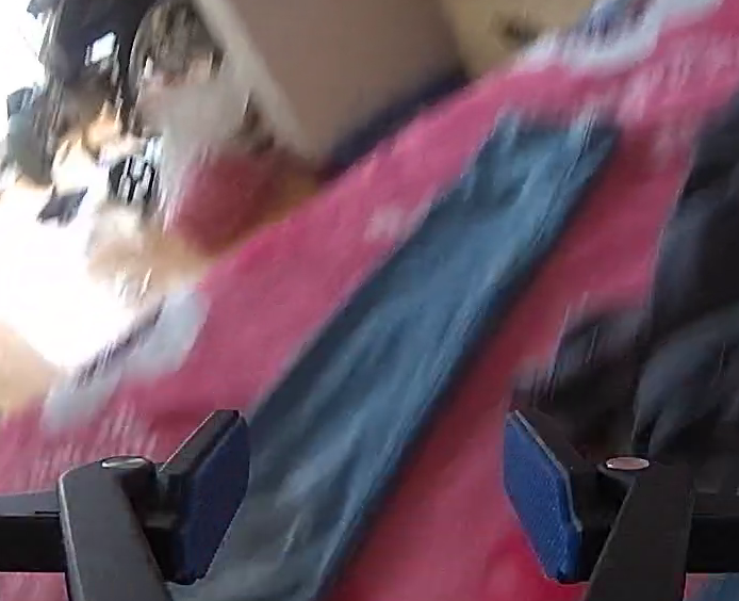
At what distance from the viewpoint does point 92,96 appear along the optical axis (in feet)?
6.453

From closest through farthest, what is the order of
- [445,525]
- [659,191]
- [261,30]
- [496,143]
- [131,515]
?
[131,515]
[445,525]
[659,191]
[496,143]
[261,30]

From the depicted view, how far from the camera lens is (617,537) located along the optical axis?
76 mm

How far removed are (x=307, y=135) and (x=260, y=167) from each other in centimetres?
18.2

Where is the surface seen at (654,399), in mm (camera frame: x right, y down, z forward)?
(151, 54, 404)

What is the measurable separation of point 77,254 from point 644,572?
223.4cm

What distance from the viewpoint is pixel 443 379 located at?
51.7cm

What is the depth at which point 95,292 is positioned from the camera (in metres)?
1.943

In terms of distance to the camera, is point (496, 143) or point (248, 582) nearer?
point (248, 582)

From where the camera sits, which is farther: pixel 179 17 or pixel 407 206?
pixel 179 17

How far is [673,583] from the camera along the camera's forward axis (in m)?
0.068

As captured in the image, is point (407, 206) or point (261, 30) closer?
point (407, 206)

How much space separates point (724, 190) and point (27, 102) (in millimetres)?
2111

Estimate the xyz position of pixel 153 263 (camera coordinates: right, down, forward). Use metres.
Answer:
(-0.527, -0.085, 1.894)

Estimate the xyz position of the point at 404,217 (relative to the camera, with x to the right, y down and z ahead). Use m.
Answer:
(0.030, -0.070, 0.676)

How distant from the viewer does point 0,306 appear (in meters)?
2.139

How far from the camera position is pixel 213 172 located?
5.779 feet

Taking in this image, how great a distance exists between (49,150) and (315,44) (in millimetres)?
1023

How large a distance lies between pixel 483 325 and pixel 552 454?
1.438ft

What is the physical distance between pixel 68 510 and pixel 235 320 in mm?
604

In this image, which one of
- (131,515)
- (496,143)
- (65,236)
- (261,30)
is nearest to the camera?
(131,515)

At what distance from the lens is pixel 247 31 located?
5.005 feet

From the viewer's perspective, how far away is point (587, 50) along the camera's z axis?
0.738 metres
